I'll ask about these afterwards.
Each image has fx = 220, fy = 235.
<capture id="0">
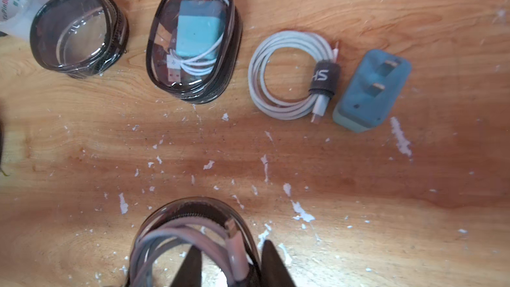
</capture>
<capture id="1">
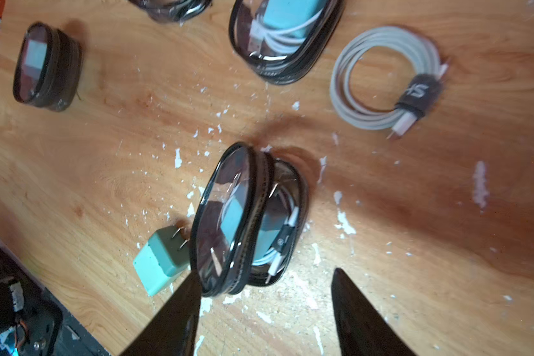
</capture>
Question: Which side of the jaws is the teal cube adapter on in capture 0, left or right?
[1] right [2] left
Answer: 1

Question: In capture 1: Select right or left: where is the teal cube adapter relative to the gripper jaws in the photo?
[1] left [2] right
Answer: 1

